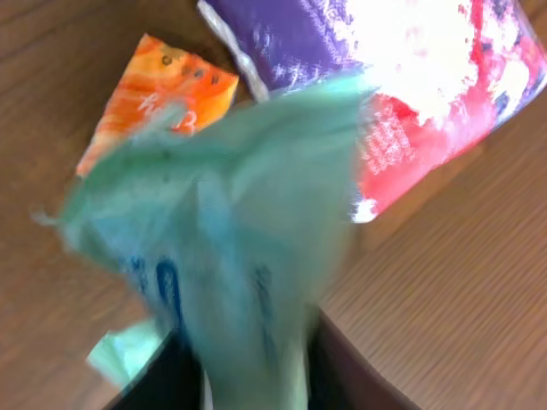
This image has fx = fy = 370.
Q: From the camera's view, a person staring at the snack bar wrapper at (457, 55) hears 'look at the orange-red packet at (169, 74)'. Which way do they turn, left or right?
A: Left.
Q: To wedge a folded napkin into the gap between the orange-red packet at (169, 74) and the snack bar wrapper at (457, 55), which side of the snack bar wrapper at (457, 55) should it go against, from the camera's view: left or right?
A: Left.
